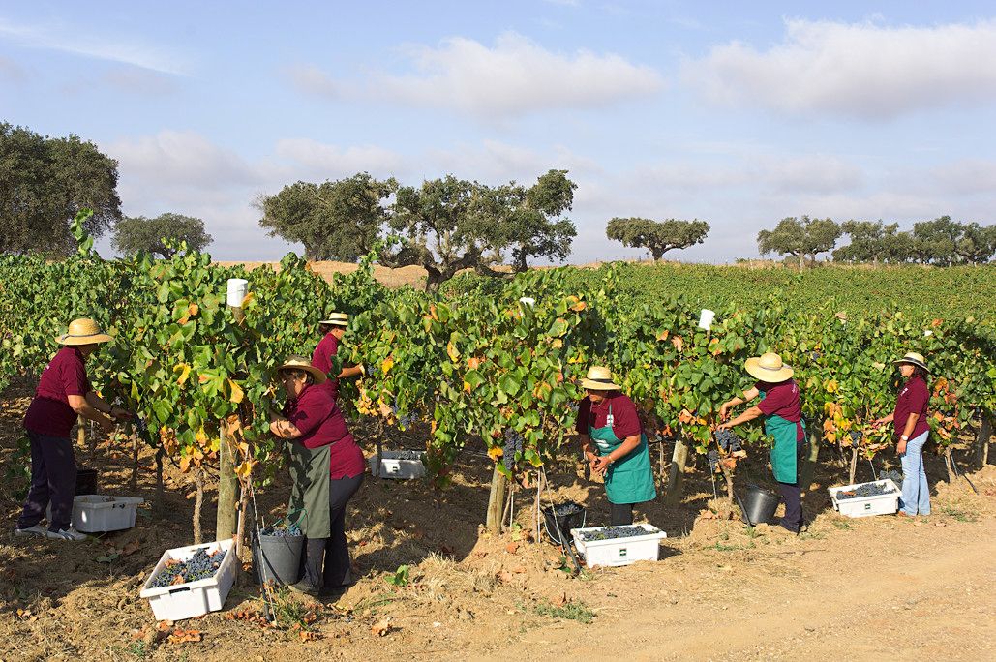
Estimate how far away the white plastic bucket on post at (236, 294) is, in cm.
476.2
